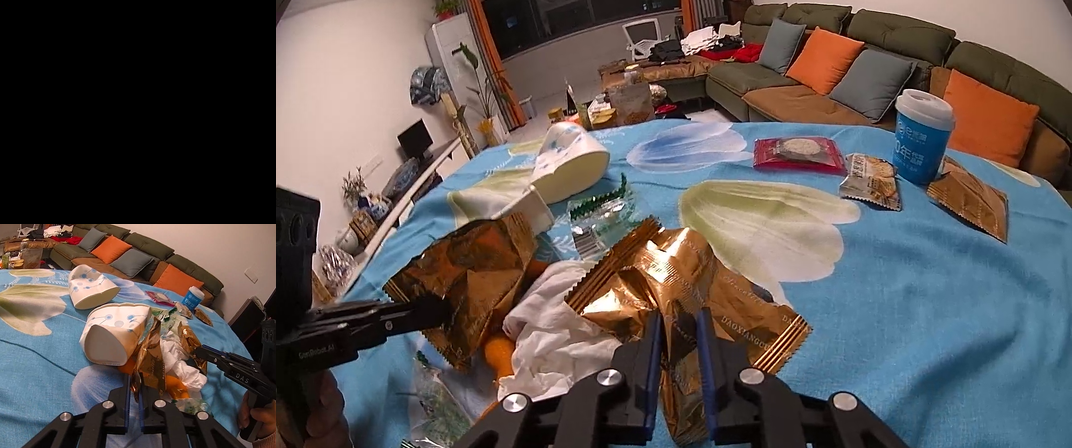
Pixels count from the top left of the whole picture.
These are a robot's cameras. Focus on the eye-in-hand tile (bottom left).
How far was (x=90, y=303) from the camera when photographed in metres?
0.21

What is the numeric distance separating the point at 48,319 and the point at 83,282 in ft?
0.29

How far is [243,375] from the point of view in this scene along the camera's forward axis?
0.14m

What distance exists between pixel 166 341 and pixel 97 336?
107mm

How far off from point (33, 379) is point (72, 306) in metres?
0.14

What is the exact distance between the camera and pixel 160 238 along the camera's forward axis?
144.1 cm

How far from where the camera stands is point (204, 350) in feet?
0.67

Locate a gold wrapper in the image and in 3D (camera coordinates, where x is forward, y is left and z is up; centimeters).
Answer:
[150, 363], at (12.8, -1.2, -2.6)

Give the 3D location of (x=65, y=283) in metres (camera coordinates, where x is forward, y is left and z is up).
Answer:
(0.240, 0.147, 0.110)

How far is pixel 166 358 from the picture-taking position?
18.1 cm

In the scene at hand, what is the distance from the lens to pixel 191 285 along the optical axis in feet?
3.91

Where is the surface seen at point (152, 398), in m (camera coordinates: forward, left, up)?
(0.087, -0.011, -0.043)

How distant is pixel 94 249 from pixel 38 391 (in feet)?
6.78

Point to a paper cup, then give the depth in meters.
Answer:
(113, 336), 0.126 meters

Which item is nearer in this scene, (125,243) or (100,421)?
(100,421)

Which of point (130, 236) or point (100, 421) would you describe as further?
point (130, 236)

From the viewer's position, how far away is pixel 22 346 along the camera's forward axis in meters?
0.12

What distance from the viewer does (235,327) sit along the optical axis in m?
1.39

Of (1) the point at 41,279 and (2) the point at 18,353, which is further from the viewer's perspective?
(1) the point at 41,279
